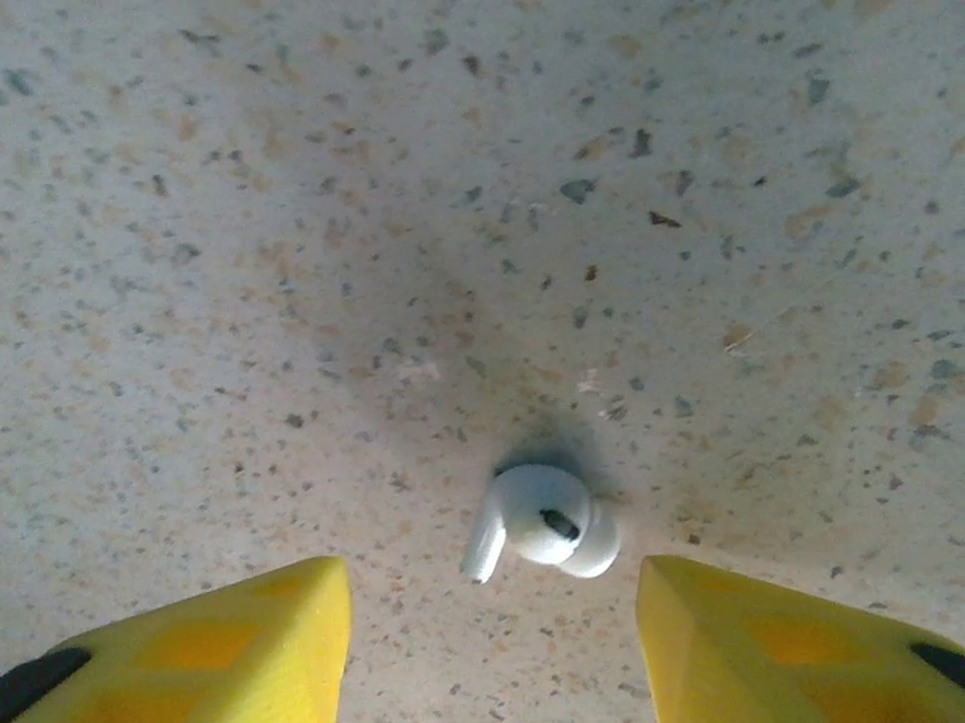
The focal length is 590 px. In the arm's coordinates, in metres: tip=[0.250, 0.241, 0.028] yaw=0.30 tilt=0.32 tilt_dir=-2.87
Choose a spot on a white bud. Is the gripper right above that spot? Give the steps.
White bud: at (542, 524)
Spot straight below the gripper: (510, 545)
Offset right in the image ≈ 0.005 m
Offset up in the image ≈ 0.006 m
Image right, in the arm's axes = (cos(yaw), sin(yaw)) = (cos(0.30), sin(0.30)) = (0.955, 0.296)
Image up, in the arm's axes = (-sin(yaw), cos(yaw)) = (-0.296, 0.955)
Move = offset right × image right + offset up × image up = 0.005 × (0.955, 0.296) + 0.006 × (-0.296, 0.955) = (0.003, 0.007) m
New position = tip + move = (0.250, 0.241) + (0.003, 0.007) = (0.253, 0.248) m
Distance to move = √(0.003² + 0.007²) = 0.008 m
Lined up (within 0.02 m)? 0.008 < 0.02, so yes
